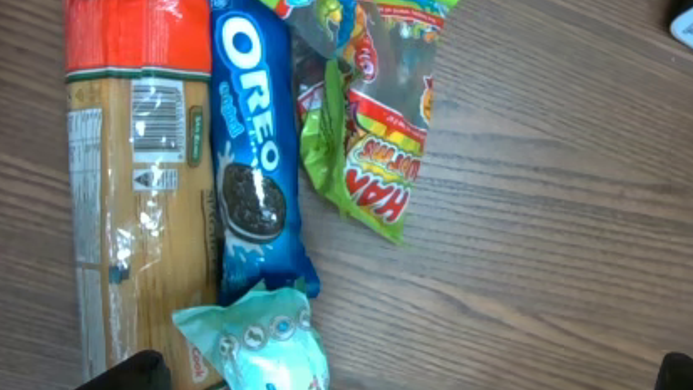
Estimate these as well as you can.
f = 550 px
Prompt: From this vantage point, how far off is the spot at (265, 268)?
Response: 12.5 in

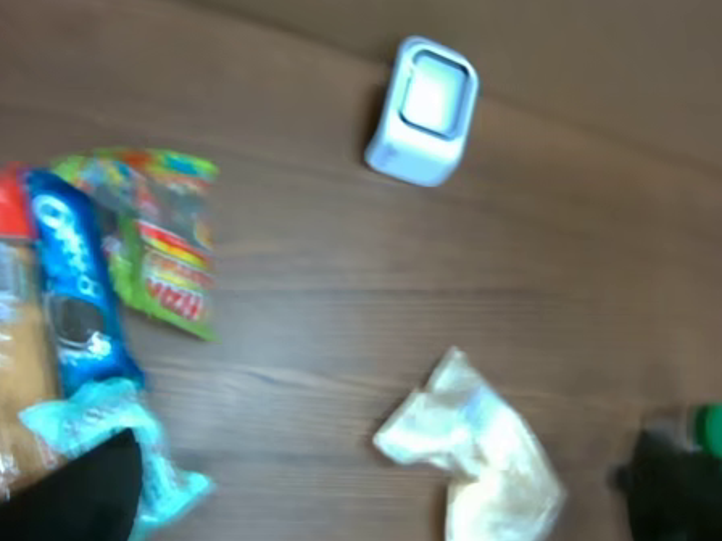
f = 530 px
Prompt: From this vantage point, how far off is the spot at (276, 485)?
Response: 17.7 in

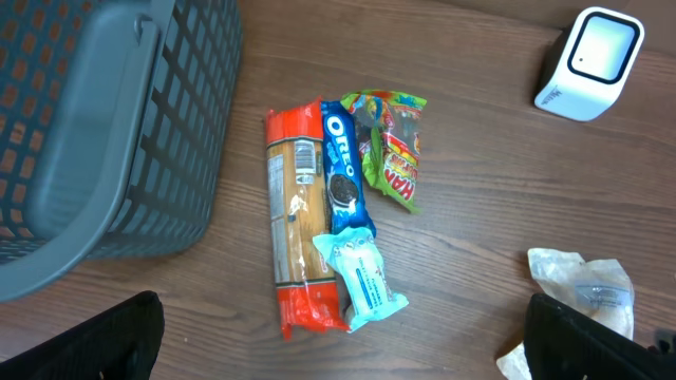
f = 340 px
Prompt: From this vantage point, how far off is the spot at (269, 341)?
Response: 16.8 in

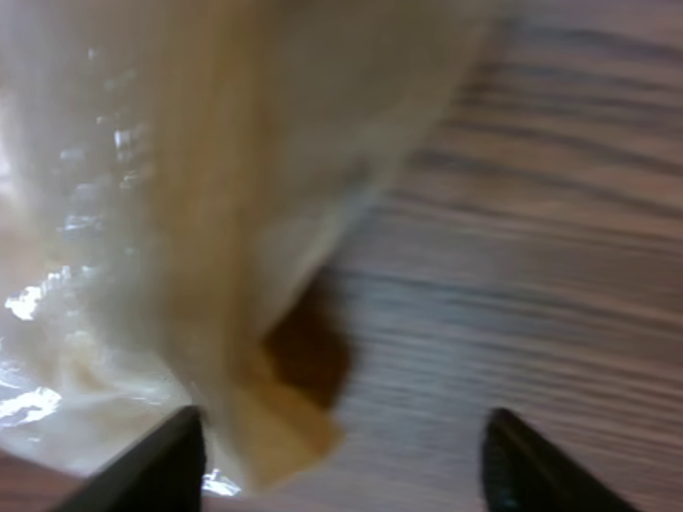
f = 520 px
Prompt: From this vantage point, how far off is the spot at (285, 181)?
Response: 5.0 in

